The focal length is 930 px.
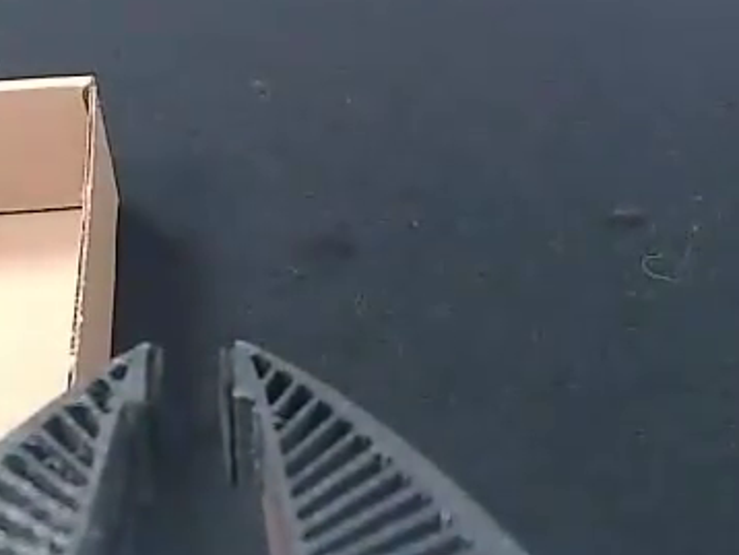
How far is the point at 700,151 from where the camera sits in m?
0.304

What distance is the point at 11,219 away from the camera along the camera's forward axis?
0.270m

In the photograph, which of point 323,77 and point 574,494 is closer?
point 574,494

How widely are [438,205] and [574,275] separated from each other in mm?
44

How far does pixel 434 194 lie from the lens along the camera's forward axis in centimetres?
28.8

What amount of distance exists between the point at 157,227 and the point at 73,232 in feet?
0.083

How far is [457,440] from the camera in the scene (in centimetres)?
23.9

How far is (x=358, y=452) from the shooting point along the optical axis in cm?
11.0

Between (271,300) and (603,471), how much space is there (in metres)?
0.094

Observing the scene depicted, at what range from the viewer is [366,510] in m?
0.102

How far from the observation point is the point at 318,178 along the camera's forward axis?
0.290 metres

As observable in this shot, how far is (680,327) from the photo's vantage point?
0.263 m

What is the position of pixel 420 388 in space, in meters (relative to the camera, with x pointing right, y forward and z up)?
(0.013, 0.247, -0.029)

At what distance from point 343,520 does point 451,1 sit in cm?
27.9

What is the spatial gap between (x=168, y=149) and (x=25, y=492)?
0.682ft

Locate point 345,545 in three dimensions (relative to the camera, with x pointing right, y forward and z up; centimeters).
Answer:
(-0.3, 9.7, -2.7)

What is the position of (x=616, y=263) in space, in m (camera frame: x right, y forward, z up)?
(0.068, 0.275, 0.004)

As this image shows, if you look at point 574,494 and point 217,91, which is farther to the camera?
point 217,91

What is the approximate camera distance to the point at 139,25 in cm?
33.1
